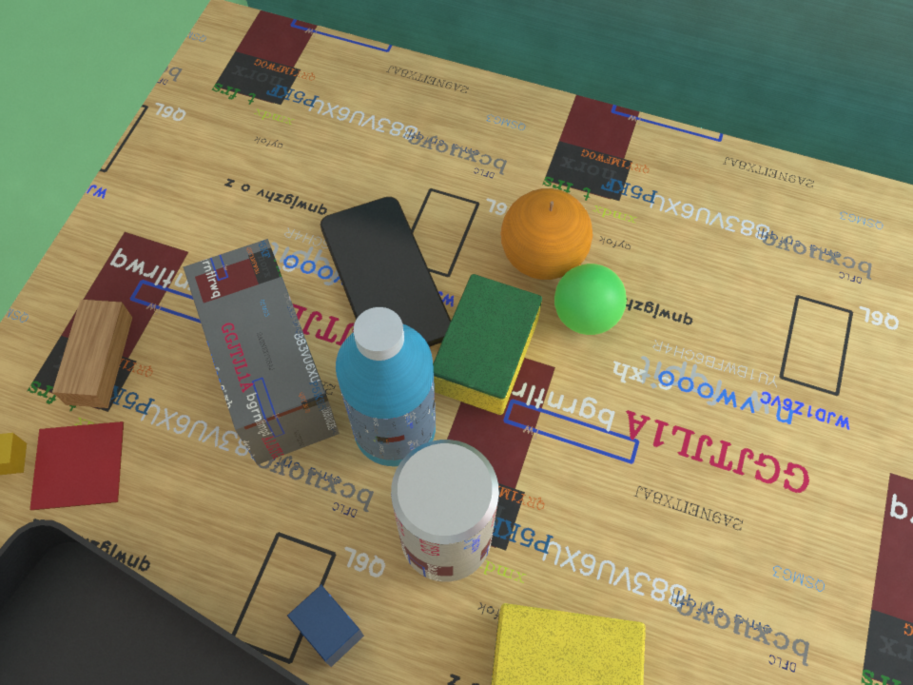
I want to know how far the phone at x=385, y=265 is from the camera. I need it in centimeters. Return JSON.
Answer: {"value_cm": 73.9}
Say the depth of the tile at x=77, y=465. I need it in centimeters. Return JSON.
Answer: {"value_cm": 66.7}
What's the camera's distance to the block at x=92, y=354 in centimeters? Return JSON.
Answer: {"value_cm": 68.2}
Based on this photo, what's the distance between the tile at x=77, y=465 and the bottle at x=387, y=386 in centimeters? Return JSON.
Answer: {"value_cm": 27.5}
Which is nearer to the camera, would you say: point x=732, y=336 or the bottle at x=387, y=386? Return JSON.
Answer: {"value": "bottle at x=387, y=386"}
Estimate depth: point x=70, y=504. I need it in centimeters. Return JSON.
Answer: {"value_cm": 65.4}
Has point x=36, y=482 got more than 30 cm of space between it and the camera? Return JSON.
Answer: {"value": true}
